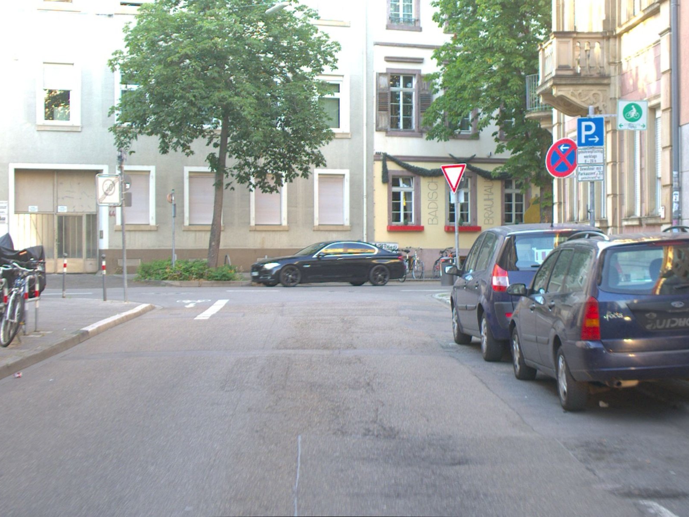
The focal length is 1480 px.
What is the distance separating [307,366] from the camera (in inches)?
662

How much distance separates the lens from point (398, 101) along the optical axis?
56157 mm

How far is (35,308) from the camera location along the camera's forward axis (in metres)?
21.2

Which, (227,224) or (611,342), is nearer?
(611,342)

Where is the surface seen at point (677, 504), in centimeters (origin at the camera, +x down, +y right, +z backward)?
(141, 191, -851)

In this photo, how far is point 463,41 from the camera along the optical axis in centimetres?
5724

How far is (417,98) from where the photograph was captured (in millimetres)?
56966

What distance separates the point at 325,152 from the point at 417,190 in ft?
28.3

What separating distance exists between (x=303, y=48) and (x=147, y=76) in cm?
529

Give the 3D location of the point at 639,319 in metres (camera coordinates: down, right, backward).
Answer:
(0.49, 2.41, -12.06)

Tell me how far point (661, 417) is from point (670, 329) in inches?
41.1

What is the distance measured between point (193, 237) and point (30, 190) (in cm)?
602

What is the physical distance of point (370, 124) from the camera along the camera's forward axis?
5573 cm

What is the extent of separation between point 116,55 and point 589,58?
2721 cm

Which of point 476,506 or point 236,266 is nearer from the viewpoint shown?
point 476,506

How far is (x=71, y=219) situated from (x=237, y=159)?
303 inches

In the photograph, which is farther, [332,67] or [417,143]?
[417,143]

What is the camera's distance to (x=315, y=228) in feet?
180

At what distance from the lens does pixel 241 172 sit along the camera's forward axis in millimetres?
53699

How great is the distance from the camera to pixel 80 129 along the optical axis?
51375 mm

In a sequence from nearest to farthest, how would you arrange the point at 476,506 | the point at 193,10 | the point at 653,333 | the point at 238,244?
the point at 476,506 < the point at 653,333 < the point at 193,10 < the point at 238,244

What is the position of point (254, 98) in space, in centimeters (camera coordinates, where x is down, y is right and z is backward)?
(-480, -271, -4444)

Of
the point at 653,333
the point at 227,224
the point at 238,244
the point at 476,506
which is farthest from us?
the point at 238,244
